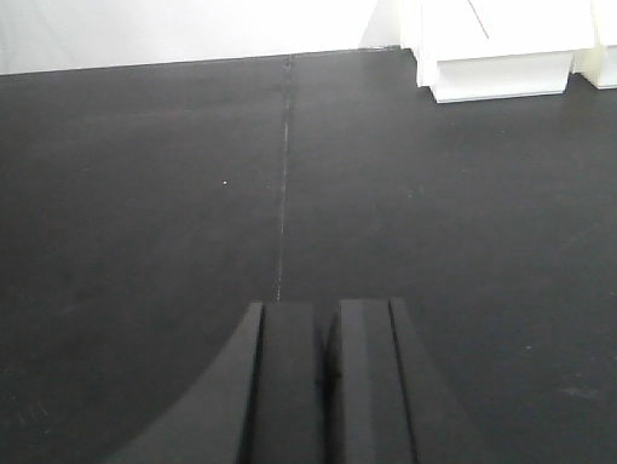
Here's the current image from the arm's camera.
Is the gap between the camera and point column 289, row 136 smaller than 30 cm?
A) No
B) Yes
A
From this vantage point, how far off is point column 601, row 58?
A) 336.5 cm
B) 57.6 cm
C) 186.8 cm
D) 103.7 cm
B
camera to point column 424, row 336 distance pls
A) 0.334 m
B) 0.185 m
A
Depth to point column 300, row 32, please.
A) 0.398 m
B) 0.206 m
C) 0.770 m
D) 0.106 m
C
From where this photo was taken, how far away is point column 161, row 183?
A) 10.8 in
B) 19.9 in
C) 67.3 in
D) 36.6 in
B
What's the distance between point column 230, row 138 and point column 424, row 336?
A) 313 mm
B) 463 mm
A
